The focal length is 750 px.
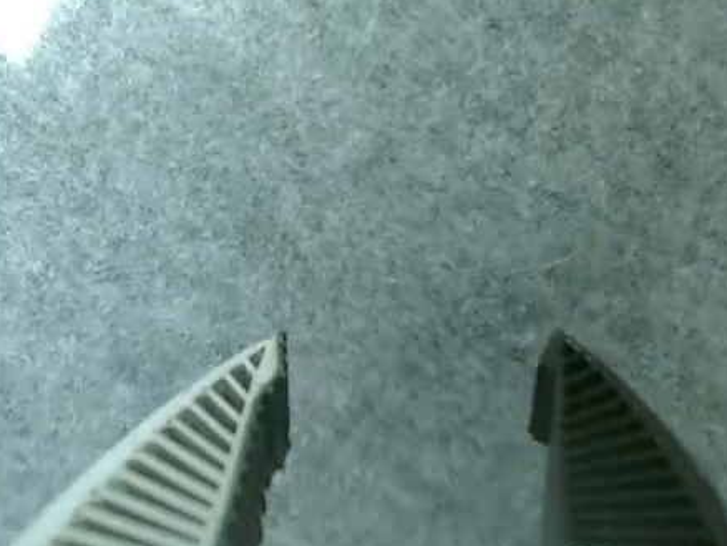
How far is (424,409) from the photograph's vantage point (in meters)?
0.246

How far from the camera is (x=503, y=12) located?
25.3 cm

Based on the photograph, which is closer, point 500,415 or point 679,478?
point 679,478

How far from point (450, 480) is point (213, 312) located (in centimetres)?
9.4

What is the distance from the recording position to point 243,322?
0.781ft

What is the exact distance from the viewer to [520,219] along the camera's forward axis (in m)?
0.251

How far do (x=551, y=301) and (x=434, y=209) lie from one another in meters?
0.050

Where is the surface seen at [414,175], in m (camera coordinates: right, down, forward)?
(0.017, -0.032, 0.247)

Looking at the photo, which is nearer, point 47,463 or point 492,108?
point 47,463

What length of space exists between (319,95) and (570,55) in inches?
3.47

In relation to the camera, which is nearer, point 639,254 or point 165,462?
point 165,462

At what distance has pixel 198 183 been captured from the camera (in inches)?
9.32

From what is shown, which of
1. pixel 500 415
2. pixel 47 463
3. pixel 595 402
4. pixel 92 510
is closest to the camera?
pixel 92 510

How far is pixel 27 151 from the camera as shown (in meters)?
0.229

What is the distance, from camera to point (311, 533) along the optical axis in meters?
0.240

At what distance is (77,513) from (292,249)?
15.6cm

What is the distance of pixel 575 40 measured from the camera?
0.843 feet

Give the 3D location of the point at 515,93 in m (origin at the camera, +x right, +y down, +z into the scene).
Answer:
(0.052, -0.061, 0.253)

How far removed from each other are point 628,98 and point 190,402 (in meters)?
0.205

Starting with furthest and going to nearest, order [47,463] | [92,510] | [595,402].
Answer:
[47,463]
[595,402]
[92,510]

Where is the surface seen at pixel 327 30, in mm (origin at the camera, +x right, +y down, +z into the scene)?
(-12, -80, 244)

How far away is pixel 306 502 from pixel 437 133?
126 mm

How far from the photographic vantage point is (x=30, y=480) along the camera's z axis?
0.747 ft
